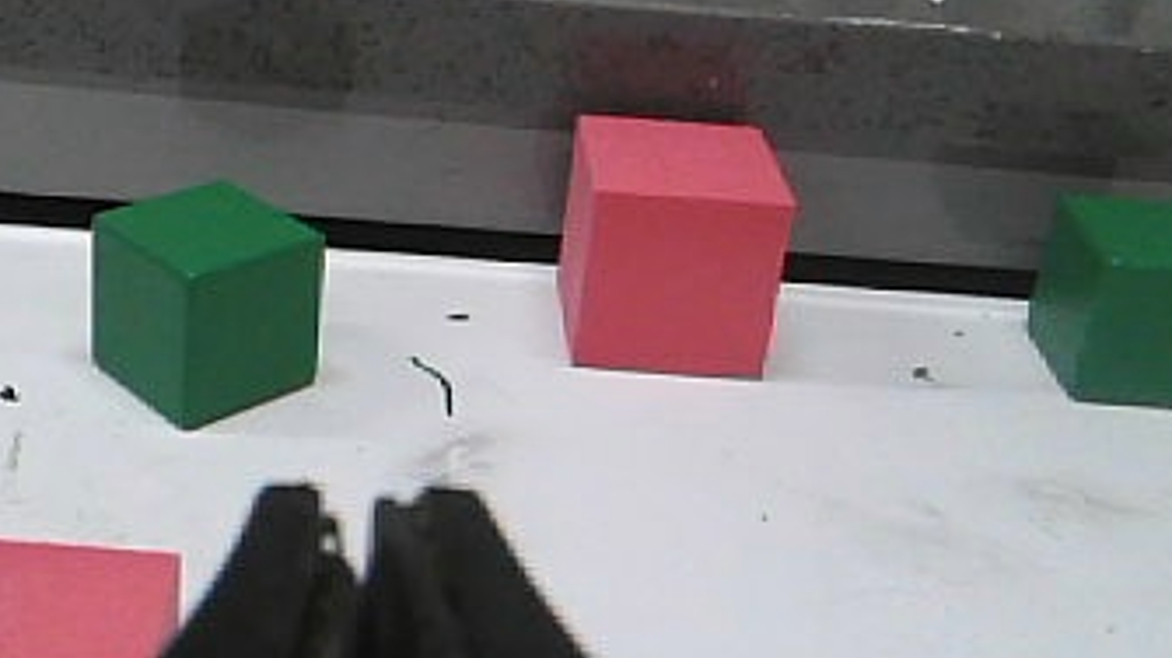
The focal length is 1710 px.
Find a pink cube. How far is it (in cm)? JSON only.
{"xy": [683, 208], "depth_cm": 50.2}
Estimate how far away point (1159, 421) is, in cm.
52.3
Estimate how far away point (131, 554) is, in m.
0.323
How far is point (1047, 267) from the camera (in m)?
0.554
